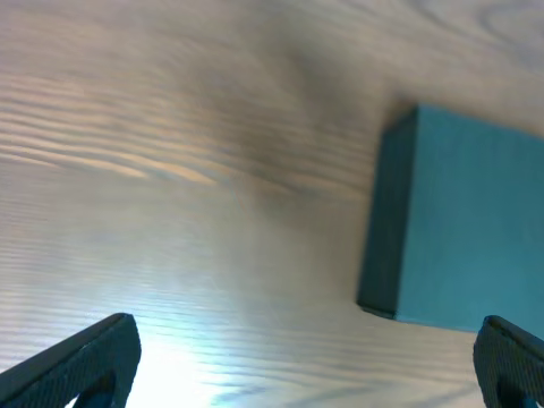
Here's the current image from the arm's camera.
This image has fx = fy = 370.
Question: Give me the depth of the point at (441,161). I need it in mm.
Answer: 297 millimeters

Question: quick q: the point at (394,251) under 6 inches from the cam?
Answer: nope

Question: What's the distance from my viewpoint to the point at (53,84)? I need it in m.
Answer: 0.353 meters

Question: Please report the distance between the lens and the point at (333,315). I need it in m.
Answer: 0.351 meters

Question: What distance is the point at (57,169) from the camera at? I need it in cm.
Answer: 34.1 centimeters

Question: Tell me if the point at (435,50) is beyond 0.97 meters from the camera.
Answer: nope

